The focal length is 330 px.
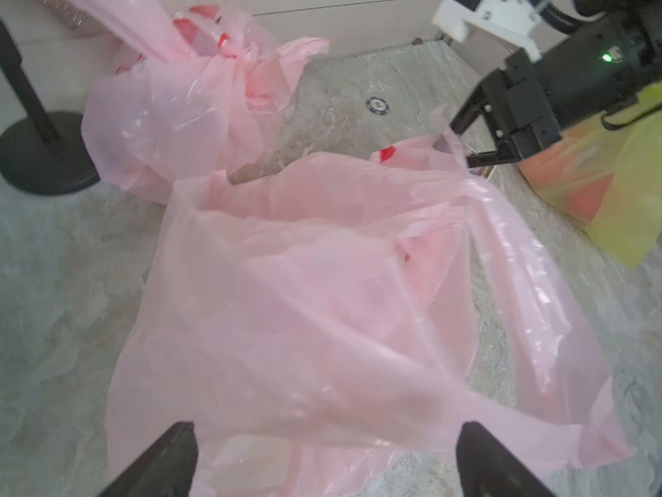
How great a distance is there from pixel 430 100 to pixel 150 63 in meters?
0.46

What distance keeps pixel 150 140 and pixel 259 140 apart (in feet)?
0.36

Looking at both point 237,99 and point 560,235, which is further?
point 560,235

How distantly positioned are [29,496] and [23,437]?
0.04 metres

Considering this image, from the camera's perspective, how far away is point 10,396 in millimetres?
266

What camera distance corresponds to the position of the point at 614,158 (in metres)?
0.44

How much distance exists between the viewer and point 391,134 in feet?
1.73

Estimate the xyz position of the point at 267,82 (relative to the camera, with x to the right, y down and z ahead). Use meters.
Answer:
(-0.066, -0.162, 0.345)

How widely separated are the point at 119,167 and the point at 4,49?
0.12 m

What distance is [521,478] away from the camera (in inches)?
2.72

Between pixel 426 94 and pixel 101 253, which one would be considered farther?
pixel 426 94

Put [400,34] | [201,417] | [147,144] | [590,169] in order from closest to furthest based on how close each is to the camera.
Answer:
[201,417] → [147,144] → [590,169] → [400,34]

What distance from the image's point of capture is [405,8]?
2.054 feet

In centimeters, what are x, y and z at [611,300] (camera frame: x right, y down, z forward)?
(39.6, 6.7, 47.2)

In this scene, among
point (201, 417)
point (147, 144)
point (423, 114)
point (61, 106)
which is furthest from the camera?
point (423, 114)

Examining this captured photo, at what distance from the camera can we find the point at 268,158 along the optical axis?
44.3cm

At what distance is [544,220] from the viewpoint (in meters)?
0.52

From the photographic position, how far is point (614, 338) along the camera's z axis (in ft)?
1.44

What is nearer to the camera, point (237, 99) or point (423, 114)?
point (237, 99)

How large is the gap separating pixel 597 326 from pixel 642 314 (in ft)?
0.31

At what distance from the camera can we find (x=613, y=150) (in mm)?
440

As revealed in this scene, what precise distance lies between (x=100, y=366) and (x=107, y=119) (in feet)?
0.70

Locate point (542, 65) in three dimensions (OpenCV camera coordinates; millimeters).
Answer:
(158, -127, 246)
